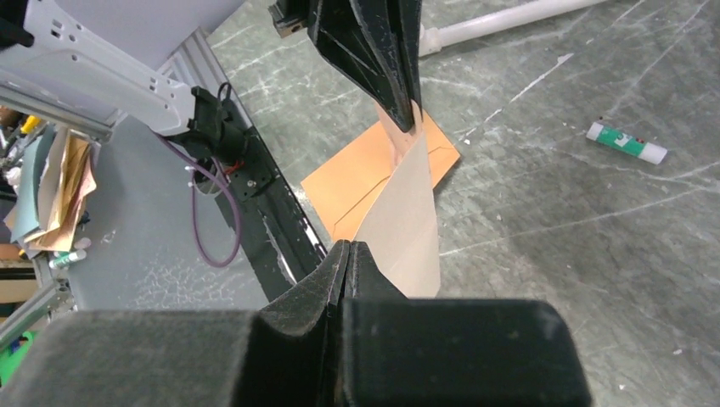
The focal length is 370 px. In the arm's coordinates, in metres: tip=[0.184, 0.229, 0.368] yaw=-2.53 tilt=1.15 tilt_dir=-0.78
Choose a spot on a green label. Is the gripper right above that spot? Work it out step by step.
Green label: at (610, 137)
Spot straight below the gripper: (392, 258)
Offset right in the picture ≈ 0.179 m
Offset up in the picture ≈ 0.160 m
Picture right, in the arm's axes = (cos(yaw), sin(yaw)) = (cos(-2.53), sin(-2.53)) = (-0.819, -0.574)
Picture up, in the arm's axes = (-sin(yaw), cos(yaw)) = (0.574, -0.819)
Move = offset right × picture right + offset up × picture up = 0.179 × (-0.819, -0.574) + 0.160 × (0.574, -0.819) = (-0.055, -0.234) m
Goal = tip + move = (0.184, 0.229) + (-0.055, -0.234) = (0.129, -0.005) m
Distance to move = √((-0.055)² + (-0.234)²) = 0.240 m
Lined up (within 0.02 m)? 0.240 ≥ 0.02, so no
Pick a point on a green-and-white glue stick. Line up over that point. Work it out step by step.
Green-and-white glue stick: at (651, 153)
Spot straight below the gripper: (392, 258)
Offset right in the picture ≈ 0.217 m
Offset up in the picture ≈ 0.136 m
Picture right, in the arm's axes = (cos(yaw), sin(yaw)) = (cos(-2.53), sin(-2.53)) = (-0.819, -0.574)
Picture up, in the arm's axes = (-sin(yaw), cos(yaw)) = (0.574, -0.819)
Move = offset right × picture right + offset up × picture up = 0.217 × (-0.819, -0.574) + 0.136 × (0.574, -0.819) = (-0.100, -0.236) m
Goal = tip + move = (0.184, 0.229) + (-0.100, -0.236) = (0.084, -0.007) m
Distance to move = √((-0.100)² + (-0.236)²) = 0.256 m
Lined up to begin with (within 0.02 m)? 0.256 ≥ 0.02, so no
